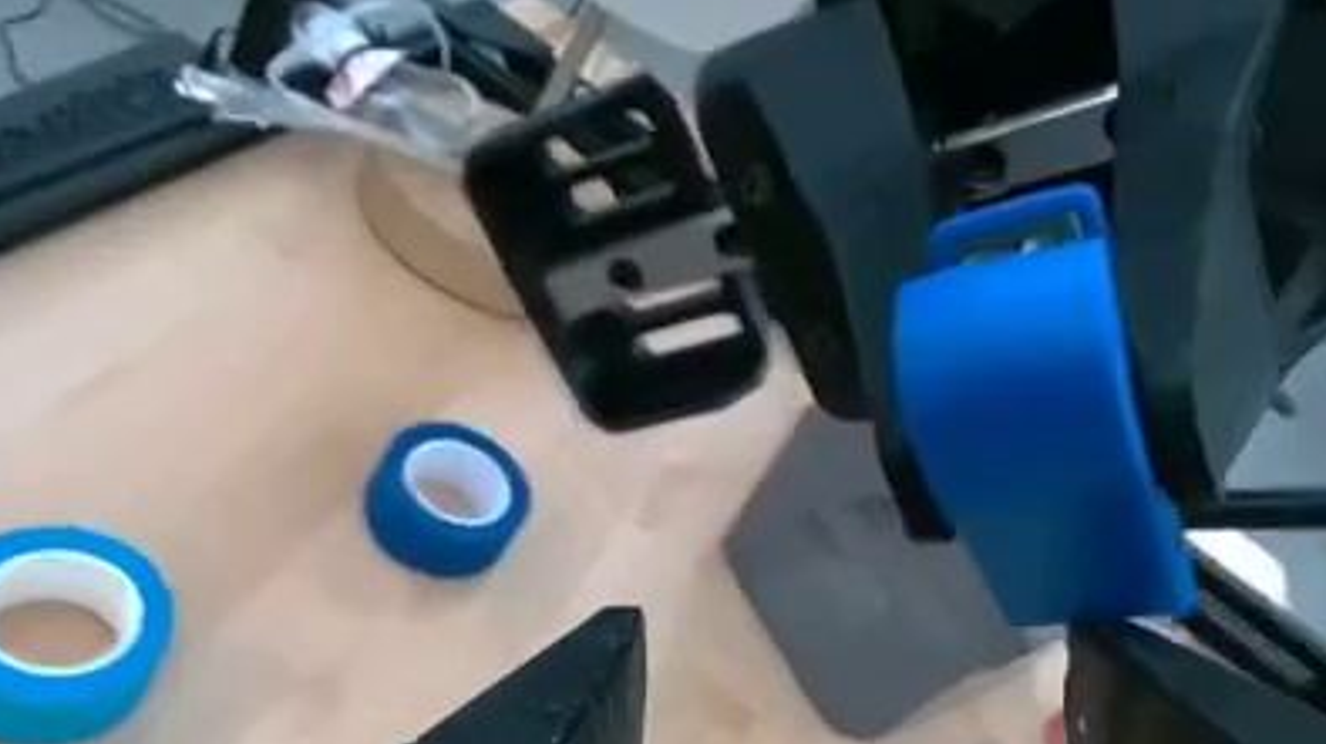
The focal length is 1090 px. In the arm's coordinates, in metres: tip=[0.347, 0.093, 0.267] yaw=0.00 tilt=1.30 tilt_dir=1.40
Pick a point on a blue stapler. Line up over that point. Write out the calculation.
Blue stapler: pixel (1031, 442)
Where the gripper would land: (849, 643)
Error right in the image ≈ -0.005 m, ignoring height (the point only appears right of the landing spot because of the viewpoint)
Error up in the image ≈ -0.006 m, ignoring height (the point only appears above the landing spot because of the viewpoint)
Image right, in the arm's axes = (cos(yaw), sin(yaw)) = (cos(0.00), sin(0.00)) = (1.000, 0.000)
Image up, in the arm's axes = (-sin(yaw), cos(yaw)) = (0.000, 1.000)
Move = error right × image right + error up × image up = -0.005 × (1.000, 0.000) + (-0.006) × (0.000, 1.000) = (-0.005, -0.006) m
New position = tip + move = (0.347, 0.093) + (-0.005, -0.006) = (0.342, 0.087) m
Length of the move = √((-0.005)² + (-0.006)²) = 0.008 m
Lined up before moving (within 0.02 m)? 0.008 < 0.02, so yes
